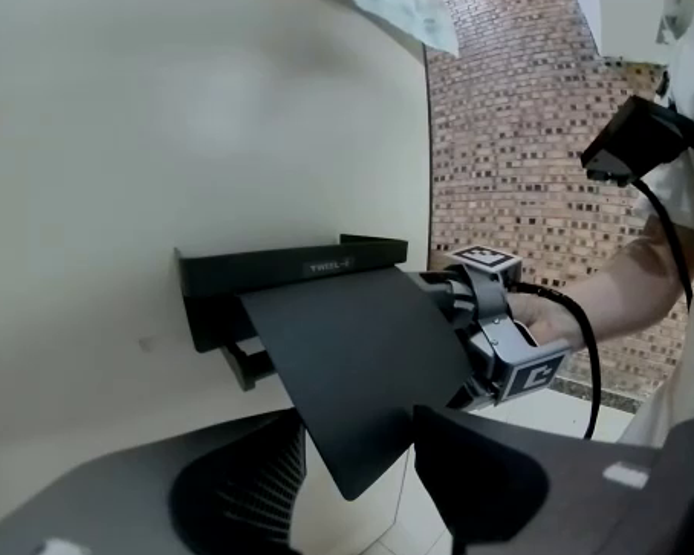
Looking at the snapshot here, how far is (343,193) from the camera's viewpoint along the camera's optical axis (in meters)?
0.275

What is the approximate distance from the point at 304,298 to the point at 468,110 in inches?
87.44

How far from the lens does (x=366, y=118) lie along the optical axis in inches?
11.13

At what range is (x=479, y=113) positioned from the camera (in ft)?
4.829

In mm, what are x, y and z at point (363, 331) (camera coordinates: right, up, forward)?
(8, -27, 112)

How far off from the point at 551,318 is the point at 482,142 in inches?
76.38

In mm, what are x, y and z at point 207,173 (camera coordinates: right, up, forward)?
(-122, 92, 177)

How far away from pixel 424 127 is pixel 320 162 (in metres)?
0.252

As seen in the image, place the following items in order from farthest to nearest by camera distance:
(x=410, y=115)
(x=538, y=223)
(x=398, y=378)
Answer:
(x=538, y=223)
(x=410, y=115)
(x=398, y=378)

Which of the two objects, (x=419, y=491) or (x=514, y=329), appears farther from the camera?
(x=419, y=491)

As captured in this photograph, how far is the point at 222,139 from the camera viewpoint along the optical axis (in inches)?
7.09

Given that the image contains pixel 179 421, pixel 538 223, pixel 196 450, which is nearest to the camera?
pixel 196 450

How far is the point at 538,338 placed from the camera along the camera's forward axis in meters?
0.155

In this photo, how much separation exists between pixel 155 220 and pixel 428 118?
0.457 meters

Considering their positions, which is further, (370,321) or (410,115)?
(410,115)

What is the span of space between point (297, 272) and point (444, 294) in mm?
131

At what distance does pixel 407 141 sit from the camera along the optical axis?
34.2 cm

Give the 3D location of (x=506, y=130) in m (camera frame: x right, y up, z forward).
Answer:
(1.172, 1.121, 1.353)

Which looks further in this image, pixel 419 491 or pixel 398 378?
pixel 419 491

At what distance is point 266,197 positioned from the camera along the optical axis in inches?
8.51

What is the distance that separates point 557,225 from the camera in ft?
3.976

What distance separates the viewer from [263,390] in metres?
0.234

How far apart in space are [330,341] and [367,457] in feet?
0.175
